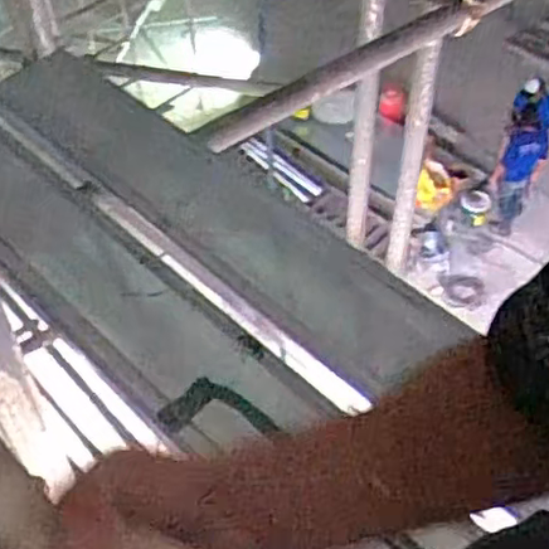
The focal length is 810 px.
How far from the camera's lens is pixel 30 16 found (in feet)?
5.717

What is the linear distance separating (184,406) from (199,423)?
0.087ft

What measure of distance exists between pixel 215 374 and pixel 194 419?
224 millimetres

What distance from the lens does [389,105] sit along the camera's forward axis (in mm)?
1873

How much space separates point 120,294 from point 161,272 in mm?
58

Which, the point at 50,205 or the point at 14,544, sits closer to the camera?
the point at 14,544

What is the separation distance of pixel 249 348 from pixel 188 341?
0.132 metres

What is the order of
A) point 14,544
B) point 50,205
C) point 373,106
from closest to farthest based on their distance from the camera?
point 14,544 < point 50,205 < point 373,106

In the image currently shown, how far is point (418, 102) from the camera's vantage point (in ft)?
5.408

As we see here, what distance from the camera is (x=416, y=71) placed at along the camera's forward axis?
5.430 ft

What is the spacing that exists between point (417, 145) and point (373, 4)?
0.309m

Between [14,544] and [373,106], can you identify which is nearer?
[14,544]

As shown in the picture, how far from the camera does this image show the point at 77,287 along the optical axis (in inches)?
38.15

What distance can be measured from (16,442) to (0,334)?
0.323m

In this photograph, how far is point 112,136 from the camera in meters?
1.760

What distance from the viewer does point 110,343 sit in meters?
1.001

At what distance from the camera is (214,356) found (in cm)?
104.8

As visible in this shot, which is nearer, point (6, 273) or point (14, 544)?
point (14, 544)

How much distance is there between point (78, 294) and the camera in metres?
0.970

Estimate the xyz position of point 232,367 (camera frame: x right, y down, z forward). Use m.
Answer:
(-0.055, 0.121, 1.053)

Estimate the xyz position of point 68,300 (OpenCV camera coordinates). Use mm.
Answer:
(-252, 32, 977)

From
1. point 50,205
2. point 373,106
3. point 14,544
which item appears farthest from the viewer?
point 373,106

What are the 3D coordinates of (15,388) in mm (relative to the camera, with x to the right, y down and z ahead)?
(-618, 272, 1899)
